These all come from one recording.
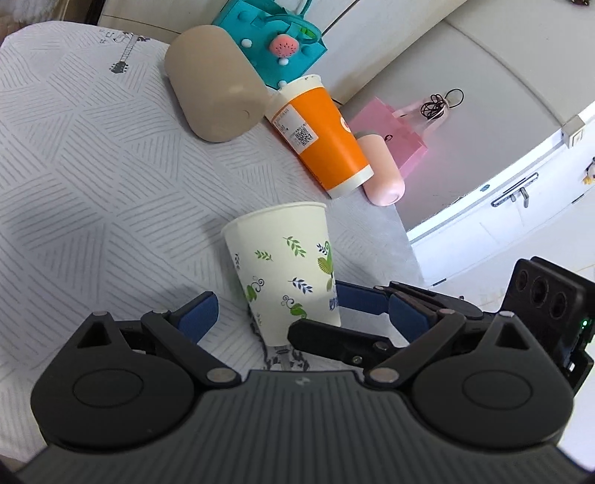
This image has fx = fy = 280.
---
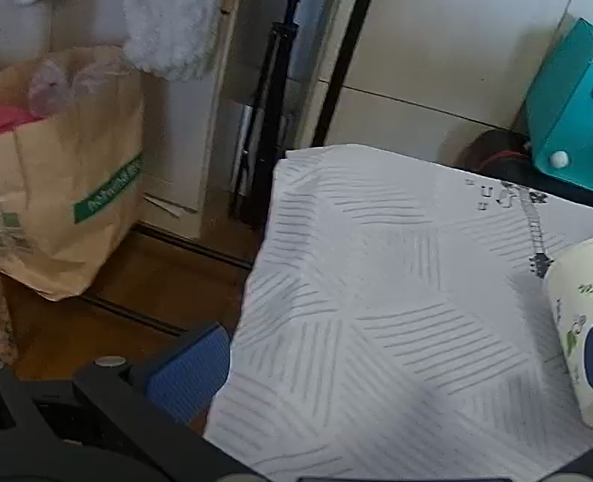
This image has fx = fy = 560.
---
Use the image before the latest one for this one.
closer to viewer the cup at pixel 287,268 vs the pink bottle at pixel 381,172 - The cup
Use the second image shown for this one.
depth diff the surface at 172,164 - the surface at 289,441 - 92.6 cm
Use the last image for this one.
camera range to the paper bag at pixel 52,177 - 76.0 cm
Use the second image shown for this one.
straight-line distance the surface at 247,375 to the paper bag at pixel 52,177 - 65.6 cm
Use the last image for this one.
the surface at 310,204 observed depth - 30.3 cm
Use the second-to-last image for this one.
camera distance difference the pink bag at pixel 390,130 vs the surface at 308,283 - 75.1 cm
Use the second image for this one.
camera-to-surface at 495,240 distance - 32.2 cm
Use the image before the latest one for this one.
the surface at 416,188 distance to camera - 88.6 cm
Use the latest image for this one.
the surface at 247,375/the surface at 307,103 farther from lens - The surface at 307,103
